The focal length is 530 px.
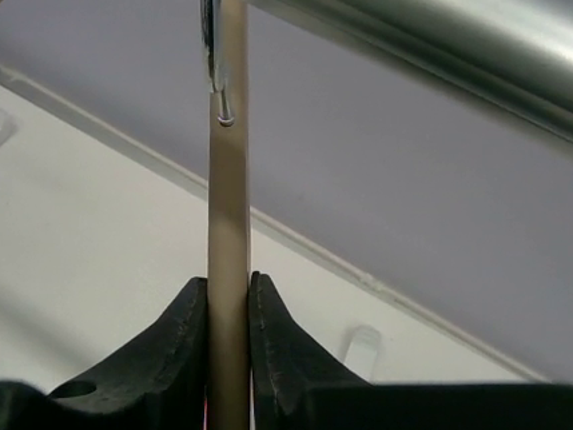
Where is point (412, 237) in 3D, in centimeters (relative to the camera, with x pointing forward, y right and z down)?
(53.8, 12.5, 2.2)

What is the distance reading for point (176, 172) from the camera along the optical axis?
2.122ft

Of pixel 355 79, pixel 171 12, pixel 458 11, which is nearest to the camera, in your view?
pixel 458 11

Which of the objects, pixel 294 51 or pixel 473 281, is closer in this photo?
pixel 294 51

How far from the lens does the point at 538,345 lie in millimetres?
560

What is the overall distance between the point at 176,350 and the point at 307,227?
526 millimetres

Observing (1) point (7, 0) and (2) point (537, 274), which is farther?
(1) point (7, 0)

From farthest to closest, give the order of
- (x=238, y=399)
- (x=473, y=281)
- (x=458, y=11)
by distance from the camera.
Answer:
(x=473, y=281) → (x=238, y=399) → (x=458, y=11)

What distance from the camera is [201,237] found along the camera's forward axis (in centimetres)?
60.1

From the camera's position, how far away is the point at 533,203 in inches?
17.10

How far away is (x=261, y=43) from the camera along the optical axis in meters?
0.455

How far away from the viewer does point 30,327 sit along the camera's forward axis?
51.0cm

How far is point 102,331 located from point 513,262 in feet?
1.314

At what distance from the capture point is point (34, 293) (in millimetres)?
530

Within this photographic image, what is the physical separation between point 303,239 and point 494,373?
0.250 m

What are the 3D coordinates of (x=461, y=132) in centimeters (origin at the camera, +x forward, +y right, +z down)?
(42.0, 13.5, -6.4)

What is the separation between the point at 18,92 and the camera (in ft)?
2.211

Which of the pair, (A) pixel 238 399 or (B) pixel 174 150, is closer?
(A) pixel 238 399

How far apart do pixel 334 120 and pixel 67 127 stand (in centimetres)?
36.8

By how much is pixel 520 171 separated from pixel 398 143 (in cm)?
9.8

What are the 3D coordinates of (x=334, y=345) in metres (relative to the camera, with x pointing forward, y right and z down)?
(0.558, 0.050, 0.137)

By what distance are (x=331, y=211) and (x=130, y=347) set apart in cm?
48.9

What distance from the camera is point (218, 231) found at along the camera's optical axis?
0.120 m
